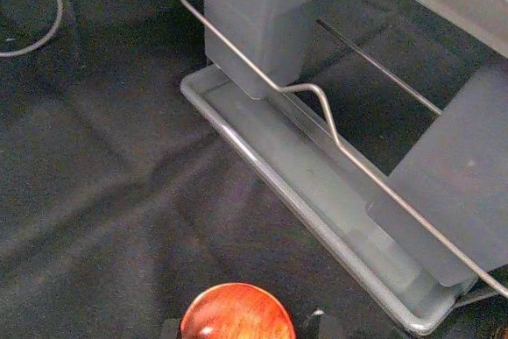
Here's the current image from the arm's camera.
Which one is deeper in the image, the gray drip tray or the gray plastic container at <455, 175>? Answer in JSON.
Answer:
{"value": "gray drip tray"}
